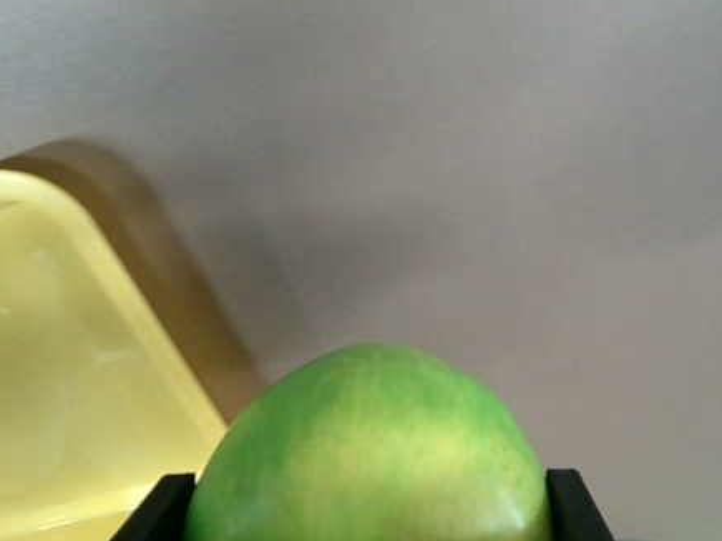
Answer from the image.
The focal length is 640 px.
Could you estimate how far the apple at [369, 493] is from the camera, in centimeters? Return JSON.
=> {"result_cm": 11.9}
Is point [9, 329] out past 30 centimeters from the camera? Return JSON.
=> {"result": true}
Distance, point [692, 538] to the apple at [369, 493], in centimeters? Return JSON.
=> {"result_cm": 39.9}
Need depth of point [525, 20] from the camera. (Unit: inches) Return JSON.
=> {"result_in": 10.2}
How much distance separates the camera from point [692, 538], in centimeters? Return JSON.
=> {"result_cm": 41.8}
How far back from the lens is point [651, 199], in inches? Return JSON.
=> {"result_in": 11.6}
